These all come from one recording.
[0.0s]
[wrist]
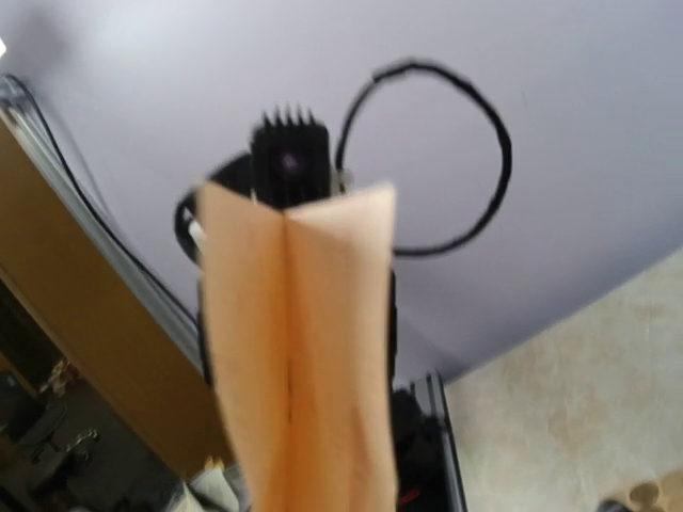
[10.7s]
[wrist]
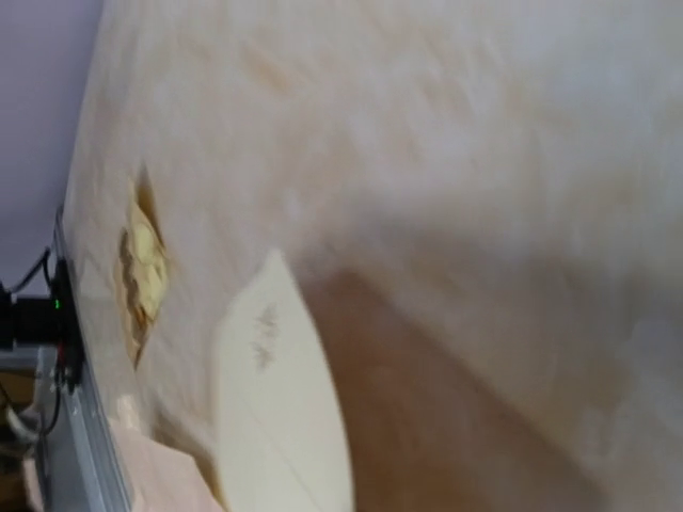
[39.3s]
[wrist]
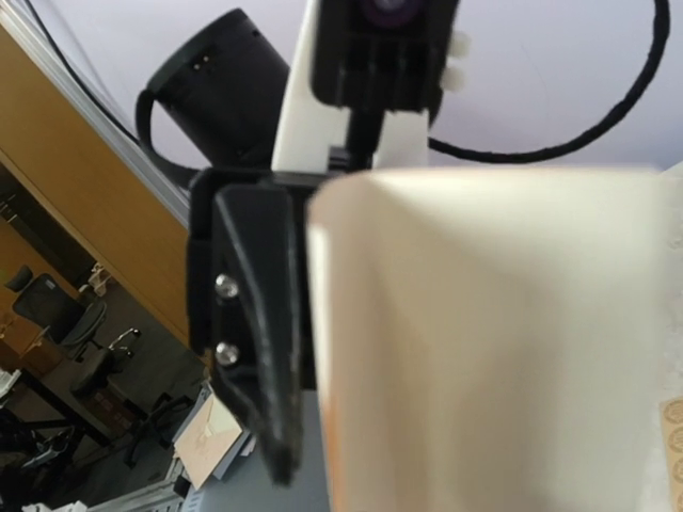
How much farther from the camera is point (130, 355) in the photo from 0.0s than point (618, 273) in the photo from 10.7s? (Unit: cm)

145.5cm

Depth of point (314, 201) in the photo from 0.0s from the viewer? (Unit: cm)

25.0cm

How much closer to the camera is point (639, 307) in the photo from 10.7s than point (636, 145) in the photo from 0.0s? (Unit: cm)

58.7cm

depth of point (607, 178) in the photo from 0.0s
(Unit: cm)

72.4cm

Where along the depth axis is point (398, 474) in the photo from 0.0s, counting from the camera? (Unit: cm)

62.1cm

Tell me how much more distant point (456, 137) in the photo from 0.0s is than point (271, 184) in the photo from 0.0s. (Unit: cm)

48.0cm

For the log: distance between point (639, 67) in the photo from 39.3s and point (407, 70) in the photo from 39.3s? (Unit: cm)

61.5cm

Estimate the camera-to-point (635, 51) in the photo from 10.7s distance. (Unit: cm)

11.7cm

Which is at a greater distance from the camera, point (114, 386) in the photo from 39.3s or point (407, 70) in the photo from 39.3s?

Point (114, 386) in the photo from 39.3s

